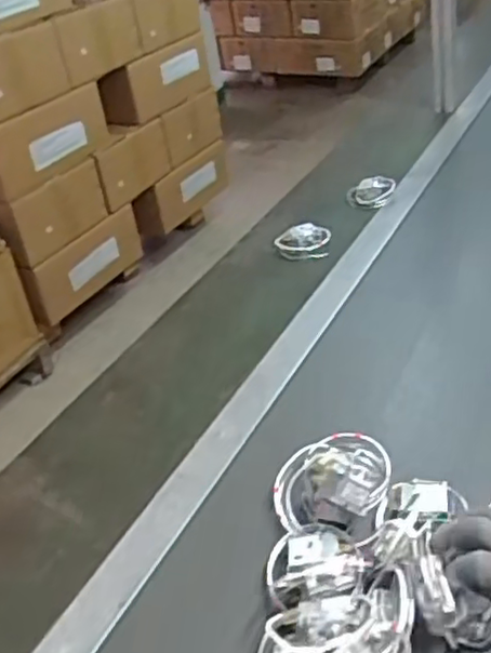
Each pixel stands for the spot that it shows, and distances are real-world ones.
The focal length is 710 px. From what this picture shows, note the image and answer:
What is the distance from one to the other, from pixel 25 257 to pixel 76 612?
1.53m

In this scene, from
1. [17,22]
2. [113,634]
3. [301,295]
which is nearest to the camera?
[113,634]

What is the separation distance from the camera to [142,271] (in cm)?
252.1

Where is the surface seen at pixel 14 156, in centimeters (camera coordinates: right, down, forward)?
(-62.0, -46.2, 193.0)

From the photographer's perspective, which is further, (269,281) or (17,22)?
(17,22)

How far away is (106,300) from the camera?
2417 mm

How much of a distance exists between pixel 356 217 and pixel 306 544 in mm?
652

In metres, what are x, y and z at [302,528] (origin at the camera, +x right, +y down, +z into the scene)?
(0.052, 0.180, 0.663)

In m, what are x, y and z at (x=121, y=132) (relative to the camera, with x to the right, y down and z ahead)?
(-0.414, -0.650, 2.356)

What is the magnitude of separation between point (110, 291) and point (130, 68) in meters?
0.75

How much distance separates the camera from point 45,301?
2148mm

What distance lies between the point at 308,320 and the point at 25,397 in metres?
1.40

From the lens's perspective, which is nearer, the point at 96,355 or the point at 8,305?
the point at 8,305

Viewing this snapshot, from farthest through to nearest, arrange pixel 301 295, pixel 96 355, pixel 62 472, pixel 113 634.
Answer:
pixel 96 355 → pixel 301 295 → pixel 62 472 → pixel 113 634

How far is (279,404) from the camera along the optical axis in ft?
2.69

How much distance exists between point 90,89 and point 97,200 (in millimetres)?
343

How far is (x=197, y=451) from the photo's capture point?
2.600 ft

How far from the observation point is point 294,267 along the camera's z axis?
1.07 metres

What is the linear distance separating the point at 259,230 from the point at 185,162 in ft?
5.12

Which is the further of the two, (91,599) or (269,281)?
(269,281)

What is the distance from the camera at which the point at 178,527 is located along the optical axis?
69.0cm

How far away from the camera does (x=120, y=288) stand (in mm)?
2467

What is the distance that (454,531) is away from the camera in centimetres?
56.5
